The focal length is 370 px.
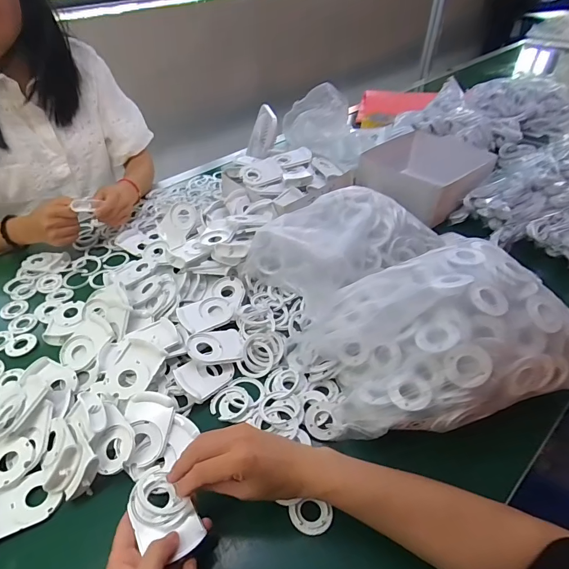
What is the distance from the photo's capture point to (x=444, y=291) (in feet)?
1.360

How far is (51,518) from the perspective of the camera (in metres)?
0.366

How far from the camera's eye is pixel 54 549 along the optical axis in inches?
13.72

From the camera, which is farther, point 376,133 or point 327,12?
point 327,12

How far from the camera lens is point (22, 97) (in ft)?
2.439

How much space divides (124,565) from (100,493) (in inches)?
5.39

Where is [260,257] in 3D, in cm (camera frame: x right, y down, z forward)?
(-4.2, -4.1, 60.8)

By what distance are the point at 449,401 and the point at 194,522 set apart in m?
0.285

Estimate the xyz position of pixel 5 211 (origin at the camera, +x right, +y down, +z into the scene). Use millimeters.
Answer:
(-619, -159, 796)

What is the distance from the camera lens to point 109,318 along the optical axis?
54.2 centimetres

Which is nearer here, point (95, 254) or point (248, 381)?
point (248, 381)

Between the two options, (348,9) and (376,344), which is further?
(348,9)

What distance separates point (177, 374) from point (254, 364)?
0.348ft

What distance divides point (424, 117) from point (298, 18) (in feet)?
5.154

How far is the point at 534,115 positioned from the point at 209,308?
1050 mm

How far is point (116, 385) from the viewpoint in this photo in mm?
448

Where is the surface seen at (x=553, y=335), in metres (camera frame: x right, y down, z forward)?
(0.288, 0.058, 0.425)

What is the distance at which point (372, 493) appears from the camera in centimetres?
33.3

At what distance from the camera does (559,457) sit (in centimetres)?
86.6

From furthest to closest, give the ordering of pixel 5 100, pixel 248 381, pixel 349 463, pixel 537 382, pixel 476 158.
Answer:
pixel 476 158, pixel 5 100, pixel 248 381, pixel 537 382, pixel 349 463

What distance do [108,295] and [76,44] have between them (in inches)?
23.56

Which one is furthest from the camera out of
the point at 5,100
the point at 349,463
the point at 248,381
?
the point at 5,100

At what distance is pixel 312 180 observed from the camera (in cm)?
77.9
